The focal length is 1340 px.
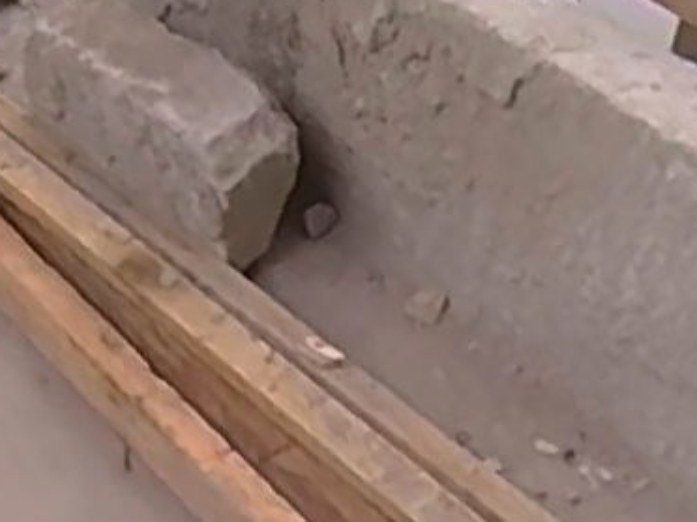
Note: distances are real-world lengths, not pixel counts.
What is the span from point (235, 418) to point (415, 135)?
0.302m

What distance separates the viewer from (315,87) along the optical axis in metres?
1.286

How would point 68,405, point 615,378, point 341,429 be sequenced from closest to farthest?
point 341,429 < point 615,378 < point 68,405

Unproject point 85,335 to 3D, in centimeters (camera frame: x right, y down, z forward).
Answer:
(-22.5, 6.4, 113.4)

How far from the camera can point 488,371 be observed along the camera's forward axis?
1214 millimetres

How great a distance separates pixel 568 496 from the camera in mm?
1119

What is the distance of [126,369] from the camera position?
110.0 centimetres

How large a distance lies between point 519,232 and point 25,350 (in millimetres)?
474

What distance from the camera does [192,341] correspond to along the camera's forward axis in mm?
1090

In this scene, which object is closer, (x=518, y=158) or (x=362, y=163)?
(x=518, y=158)

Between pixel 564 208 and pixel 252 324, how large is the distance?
27.2cm

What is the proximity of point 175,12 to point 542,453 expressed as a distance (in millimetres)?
618

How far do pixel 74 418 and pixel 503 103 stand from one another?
1.579 feet

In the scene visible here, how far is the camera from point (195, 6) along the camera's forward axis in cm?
140.0

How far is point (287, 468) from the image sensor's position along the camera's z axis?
1060 millimetres

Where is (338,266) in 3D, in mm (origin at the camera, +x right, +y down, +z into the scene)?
(-11, 6, 1301)

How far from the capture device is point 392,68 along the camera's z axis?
118.5 cm

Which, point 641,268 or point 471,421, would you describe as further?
point 471,421

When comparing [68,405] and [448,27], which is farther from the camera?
[68,405]

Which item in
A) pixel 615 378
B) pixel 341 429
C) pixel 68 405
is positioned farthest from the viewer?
pixel 68 405

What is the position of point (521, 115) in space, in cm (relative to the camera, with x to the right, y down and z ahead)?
(13.6, -11.6, 108.3)

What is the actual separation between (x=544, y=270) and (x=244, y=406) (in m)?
0.279

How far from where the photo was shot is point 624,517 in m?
1.107
